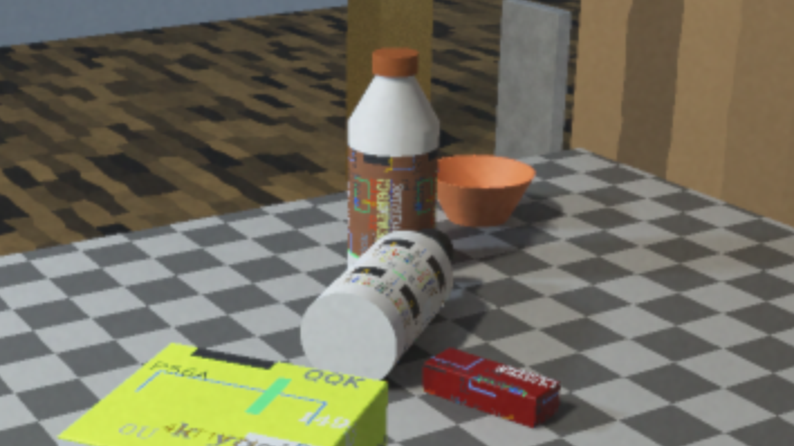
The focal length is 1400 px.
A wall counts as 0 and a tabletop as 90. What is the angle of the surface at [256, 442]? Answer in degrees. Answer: 90
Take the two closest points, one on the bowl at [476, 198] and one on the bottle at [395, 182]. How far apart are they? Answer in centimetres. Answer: 5.9
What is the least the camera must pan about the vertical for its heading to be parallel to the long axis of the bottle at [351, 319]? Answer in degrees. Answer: 18
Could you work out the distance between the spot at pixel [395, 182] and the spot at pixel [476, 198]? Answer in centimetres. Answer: 13.0
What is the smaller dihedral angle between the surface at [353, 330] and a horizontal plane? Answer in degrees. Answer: 90
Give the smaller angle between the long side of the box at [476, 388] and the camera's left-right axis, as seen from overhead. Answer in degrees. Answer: 35
